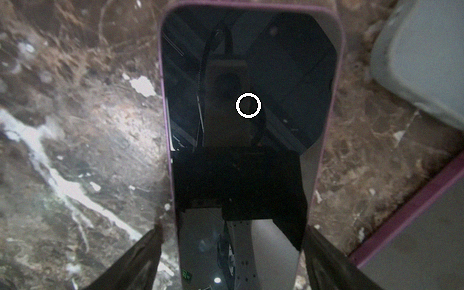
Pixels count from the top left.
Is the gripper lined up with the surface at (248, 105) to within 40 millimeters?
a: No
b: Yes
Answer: a
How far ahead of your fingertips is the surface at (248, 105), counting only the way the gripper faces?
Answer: 15 millimeters
